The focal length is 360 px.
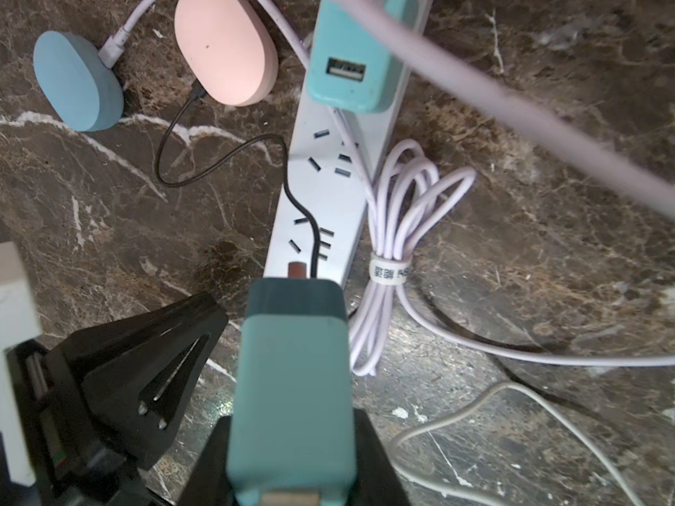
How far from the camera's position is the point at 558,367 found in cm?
20.9

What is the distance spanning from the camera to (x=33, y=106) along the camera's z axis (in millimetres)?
235

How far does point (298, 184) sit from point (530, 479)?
21.1cm

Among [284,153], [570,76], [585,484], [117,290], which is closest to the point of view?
[570,76]

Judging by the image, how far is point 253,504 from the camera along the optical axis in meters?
0.072

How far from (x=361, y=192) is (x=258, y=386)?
10.9 centimetres

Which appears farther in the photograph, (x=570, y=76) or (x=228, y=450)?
(x=570, y=76)

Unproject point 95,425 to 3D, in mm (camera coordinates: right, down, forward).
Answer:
(-110, 72, 153)

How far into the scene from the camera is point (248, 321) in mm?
87

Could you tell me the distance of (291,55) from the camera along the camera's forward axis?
185mm

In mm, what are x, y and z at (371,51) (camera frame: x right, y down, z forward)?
(10, -58, 108)

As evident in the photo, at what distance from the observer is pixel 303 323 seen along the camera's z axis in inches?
3.43

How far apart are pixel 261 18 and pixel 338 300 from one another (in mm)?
161

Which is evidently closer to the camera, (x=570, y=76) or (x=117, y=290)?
(x=570, y=76)

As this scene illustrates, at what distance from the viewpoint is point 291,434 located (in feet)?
0.241

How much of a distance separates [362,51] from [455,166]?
0.308ft

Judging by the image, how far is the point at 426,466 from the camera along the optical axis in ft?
0.828

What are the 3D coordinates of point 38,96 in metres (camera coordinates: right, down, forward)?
(-0.223, -0.108, 0.231)

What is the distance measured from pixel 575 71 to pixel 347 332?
0.152 metres

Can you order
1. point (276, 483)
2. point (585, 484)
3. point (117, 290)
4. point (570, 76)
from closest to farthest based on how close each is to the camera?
1. point (276, 483)
2. point (570, 76)
3. point (585, 484)
4. point (117, 290)

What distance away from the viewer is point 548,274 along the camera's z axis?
194 millimetres

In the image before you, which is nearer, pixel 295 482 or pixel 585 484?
pixel 295 482

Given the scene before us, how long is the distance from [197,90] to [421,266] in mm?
163
